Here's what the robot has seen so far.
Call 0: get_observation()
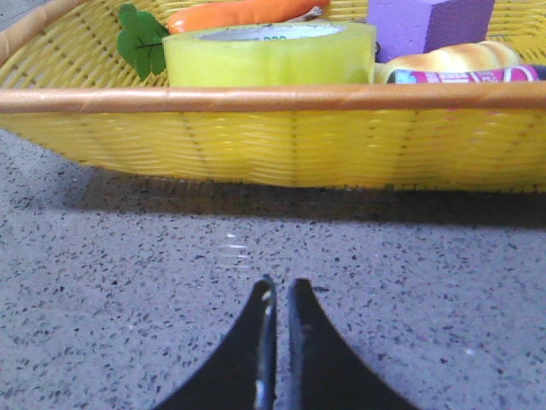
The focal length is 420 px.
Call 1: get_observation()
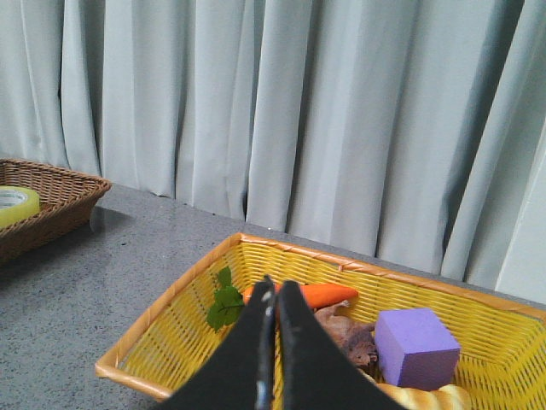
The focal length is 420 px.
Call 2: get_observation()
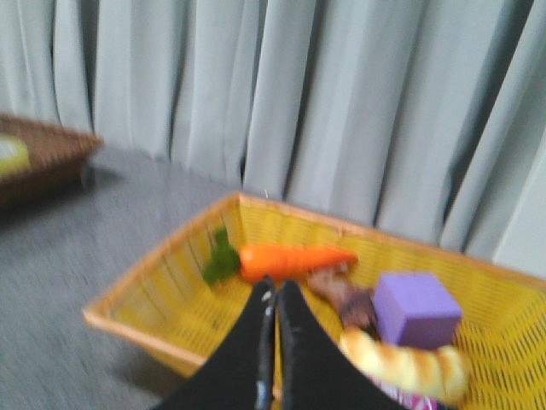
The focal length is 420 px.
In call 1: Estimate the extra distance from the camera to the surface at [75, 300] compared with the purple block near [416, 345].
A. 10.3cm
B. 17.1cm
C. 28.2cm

A

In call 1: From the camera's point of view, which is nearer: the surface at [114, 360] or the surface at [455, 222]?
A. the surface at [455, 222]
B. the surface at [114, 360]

B

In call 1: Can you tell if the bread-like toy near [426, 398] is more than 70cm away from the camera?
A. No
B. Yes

A

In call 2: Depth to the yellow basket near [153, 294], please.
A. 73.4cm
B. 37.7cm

B

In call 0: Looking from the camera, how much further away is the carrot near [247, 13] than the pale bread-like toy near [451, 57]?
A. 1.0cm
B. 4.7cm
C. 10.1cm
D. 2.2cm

C

